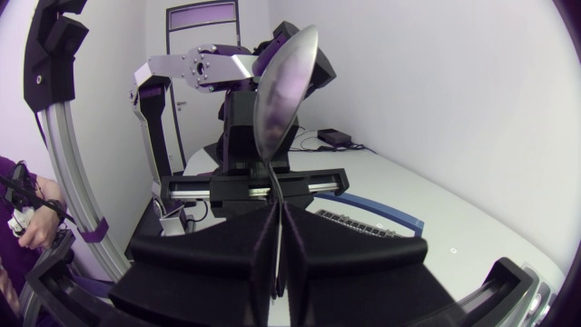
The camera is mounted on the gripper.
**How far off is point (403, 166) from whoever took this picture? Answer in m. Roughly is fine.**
0.85 m.

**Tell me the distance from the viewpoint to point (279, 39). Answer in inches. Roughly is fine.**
6 in.

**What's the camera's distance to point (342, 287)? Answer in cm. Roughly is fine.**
4 cm.

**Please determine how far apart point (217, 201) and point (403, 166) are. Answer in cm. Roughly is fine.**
94 cm.

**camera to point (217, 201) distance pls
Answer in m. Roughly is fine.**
0.14 m.

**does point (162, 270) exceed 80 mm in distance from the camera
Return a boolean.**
False

